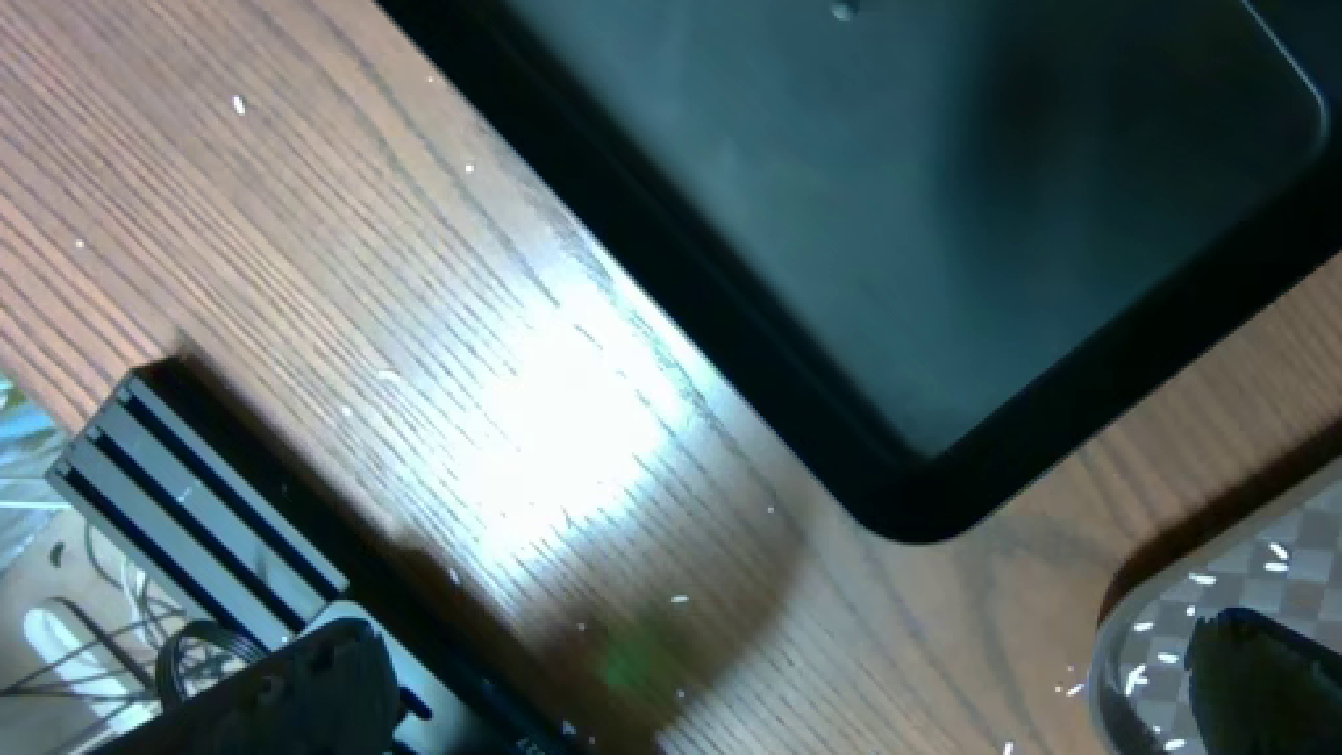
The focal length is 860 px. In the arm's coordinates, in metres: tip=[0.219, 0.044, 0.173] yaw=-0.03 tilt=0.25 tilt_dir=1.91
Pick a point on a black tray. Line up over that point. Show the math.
Black tray: at (967, 132)
Where the gripper would land: (834, 340)
Error right in the picture ≈ 0.038 m
Error up in the picture ≈ 0.065 m
Picture right, in the arm's axes = (cos(yaw), sin(yaw)) = (cos(-0.03), sin(-0.03)) = (1.000, -0.030)
Picture up, in the arm's axes = (-sin(yaw), cos(yaw)) = (0.030, 1.000)
Move = error right · picture right + error up · picture up = 0.038 · (1.000, -0.030) + 0.065 · (0.030, 1.000) = (0.040, 0.064) m
Goal = tip + move = (0.219, 0.044) + (0.040, 0.064) = (0.259, 0.108) m
Distance to move = √(0.040² + 0.064²) = 0.075 m
Lined up before the move (within 0.02 m)? 0.075 ≥ 0.02, so no
